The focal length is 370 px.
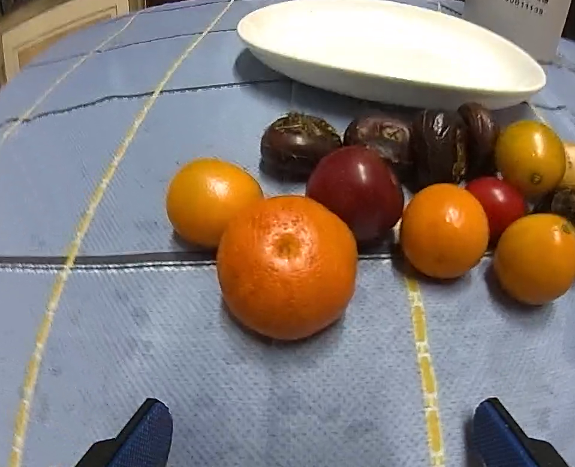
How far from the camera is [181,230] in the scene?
14.4 cm

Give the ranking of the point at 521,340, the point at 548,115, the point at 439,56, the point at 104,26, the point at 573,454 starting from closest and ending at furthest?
the point at 573,454, the point at 521,340, the point at 548,115, the point at 439,56, the point at 104,26

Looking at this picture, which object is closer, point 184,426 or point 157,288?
point 184,426

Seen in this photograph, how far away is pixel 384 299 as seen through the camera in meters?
0.136

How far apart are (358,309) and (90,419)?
10.9cm

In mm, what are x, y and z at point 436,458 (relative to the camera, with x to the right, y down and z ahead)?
(47, 70, 94)

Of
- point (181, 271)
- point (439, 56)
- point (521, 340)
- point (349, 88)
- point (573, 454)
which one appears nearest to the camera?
point (573, 454)

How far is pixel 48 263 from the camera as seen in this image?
0.522ft

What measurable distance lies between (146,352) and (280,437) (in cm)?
5.9

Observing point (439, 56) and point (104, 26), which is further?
point (104, 26)

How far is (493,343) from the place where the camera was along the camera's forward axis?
120 mm

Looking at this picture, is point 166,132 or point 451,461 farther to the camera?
point 166,132

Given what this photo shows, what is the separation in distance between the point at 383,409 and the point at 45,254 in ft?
0.575

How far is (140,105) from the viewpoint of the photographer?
25.8 cm

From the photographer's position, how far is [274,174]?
0.188 metres

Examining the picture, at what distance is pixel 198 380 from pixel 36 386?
74 mm

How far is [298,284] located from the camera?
10.4 cm

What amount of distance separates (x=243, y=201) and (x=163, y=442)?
0.293ft

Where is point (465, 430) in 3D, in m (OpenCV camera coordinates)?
(0.059, 0.064, 0.099)

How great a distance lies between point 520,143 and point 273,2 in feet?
1.518

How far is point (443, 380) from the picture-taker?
0.368 feet

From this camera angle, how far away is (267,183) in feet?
0.602

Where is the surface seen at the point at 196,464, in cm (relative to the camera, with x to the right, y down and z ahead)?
(-3.1, 7.1, 9.7)
